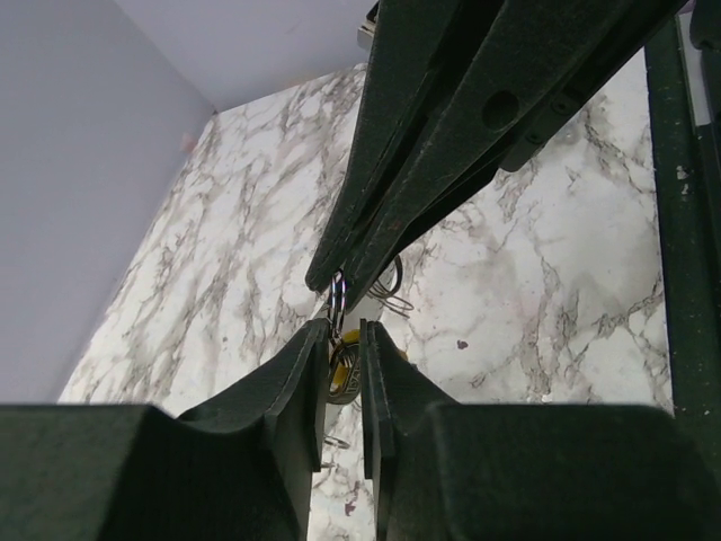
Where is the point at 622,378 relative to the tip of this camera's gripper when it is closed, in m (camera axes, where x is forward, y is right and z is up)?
(0.140, 0.177, -0.049)

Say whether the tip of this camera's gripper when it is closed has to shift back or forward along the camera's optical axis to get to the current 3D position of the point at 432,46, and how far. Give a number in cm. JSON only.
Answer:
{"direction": "back", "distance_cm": 4.8}

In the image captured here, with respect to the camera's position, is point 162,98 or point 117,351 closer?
point 117,351

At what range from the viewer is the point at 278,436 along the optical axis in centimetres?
6.4

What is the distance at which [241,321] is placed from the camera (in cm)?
50.1

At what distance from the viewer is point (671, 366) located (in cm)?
28.2

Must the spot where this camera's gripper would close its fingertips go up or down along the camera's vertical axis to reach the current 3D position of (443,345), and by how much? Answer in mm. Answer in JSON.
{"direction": "down", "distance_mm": 38}

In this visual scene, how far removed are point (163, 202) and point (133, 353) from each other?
0.306 metres

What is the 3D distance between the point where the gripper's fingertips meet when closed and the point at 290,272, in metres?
0.363

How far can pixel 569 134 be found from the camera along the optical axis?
16.17 inches

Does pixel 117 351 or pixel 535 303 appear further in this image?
pixel 117 351

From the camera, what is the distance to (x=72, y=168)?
2.116 feet

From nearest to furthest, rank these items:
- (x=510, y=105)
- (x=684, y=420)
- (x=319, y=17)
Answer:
(x=510, y=105), (x=684, y=420), (x=319, y=17)

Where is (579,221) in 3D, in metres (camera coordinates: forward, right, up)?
(0.362, 0.177, 0.045)

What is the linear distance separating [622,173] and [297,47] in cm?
55.2

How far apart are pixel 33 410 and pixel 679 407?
0.329 meters

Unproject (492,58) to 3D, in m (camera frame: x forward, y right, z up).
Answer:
(0.096, 0.028, 0.048)

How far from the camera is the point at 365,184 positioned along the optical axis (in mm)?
124

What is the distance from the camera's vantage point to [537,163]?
1.351 feet

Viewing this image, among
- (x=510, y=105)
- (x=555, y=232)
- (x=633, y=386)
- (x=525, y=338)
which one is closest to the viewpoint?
(x=510, y=105)

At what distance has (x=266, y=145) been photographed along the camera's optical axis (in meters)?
0.683

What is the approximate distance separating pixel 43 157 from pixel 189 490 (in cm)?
74.2

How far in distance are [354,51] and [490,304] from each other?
1.699 ft

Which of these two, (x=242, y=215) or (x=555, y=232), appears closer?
(x=555, y=232)

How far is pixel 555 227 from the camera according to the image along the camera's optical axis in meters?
0.370

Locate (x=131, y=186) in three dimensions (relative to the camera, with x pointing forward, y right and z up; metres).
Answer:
(0.723, -0.384, 0.147)

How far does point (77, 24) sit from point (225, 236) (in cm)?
40.8
